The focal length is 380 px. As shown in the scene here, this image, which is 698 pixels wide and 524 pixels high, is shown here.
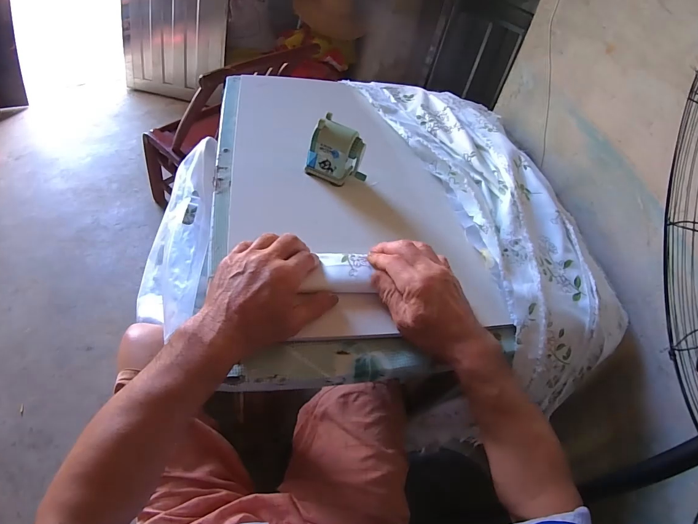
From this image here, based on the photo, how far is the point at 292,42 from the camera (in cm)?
160.4

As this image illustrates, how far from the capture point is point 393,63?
1.683 m

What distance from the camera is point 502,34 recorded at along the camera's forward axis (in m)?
1.505

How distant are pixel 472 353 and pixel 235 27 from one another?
63.83 inches

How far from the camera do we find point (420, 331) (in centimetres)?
35.9

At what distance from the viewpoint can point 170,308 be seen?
1.551 ft

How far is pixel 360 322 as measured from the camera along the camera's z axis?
389mm

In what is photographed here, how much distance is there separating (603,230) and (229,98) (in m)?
0.782

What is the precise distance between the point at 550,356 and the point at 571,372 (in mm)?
80

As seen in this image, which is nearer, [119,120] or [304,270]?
[304,270]

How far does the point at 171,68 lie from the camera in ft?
4.960

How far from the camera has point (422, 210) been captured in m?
0.592

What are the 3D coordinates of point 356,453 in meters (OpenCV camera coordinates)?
(0.014, 0.277, 0.499)

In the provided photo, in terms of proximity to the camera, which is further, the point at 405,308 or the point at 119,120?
the point at 119,120

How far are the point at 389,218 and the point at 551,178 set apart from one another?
1.651 ft

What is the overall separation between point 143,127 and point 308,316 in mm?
1605

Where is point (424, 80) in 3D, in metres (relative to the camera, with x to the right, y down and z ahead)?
(0.389, -0.900, 1.705)

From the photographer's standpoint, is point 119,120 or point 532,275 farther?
point 119,120

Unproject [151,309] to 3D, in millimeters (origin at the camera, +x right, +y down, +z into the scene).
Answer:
(-350, 84, 602)

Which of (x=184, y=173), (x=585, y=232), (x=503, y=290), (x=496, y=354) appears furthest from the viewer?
(x=585, y=232)

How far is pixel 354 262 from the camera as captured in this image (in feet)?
1.390

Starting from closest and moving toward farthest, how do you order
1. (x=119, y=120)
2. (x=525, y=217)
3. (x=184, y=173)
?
1. (x=525, y=217)
2. (x=184, y=173)
3. (x=119, y=120)

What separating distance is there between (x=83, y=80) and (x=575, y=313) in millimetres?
2391
